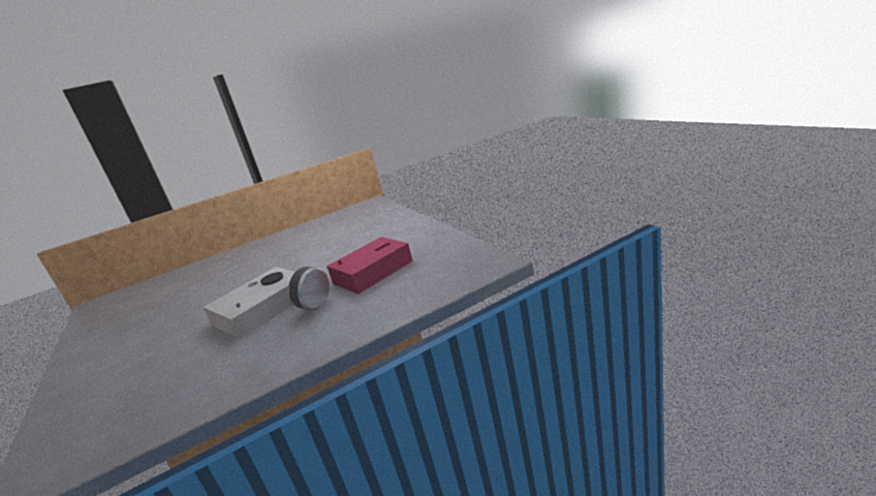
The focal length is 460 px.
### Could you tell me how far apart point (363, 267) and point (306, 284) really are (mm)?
121 mm.

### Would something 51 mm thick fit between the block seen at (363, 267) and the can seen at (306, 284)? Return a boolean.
False

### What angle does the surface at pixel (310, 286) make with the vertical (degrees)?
0°.

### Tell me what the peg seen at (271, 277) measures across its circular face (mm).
48 mm.

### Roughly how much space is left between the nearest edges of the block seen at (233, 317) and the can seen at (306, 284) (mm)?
34 mm.

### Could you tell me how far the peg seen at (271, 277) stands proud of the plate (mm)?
6 mm.

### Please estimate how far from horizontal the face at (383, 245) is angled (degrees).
2°.

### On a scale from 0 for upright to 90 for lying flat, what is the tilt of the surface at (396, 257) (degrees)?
1°.

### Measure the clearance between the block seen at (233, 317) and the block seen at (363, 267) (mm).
45 mm.

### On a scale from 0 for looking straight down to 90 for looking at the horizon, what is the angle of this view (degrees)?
66°.

